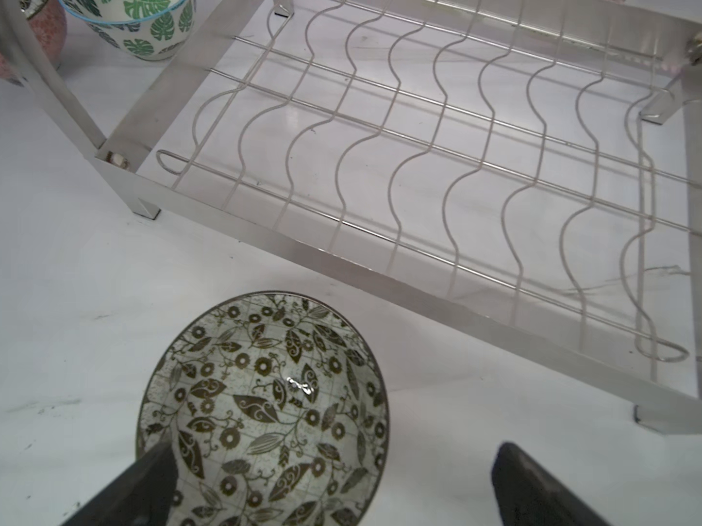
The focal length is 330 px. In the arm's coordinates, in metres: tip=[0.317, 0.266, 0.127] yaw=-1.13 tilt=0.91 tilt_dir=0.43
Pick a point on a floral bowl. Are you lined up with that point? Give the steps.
Floral bowl: at (272, 413)
Going straight down, the gripper lands at: (332, 456)
Gap right in the image: about -0.036 m
Gap up in the image: about 0.022 m
Image right, in the arm's axes = (cos(yaw), sin(yaw)) = (cos(-1.13), sin(-1.13)) = (0.427, -0.904)
Image up, in the arm's axes = (-sin(yaw), cos(yaw)) = (0.904, 0.427)
Move = gap right * image right + gap up * image up = -0.036 * (0.427, -0.904) + 0.022 * (0.904, 0.427) = (0.005, 0.042) m
Goal = tip + move = (0.317, 0.266) + (0.005, 0.042) = (0.322, 0.308) m
Length of the move = sqrt(0.005^2 + 0.042^2) = 0.042 m
Lined up (within 0.02 m)? 0.042 >= 0.02, so no
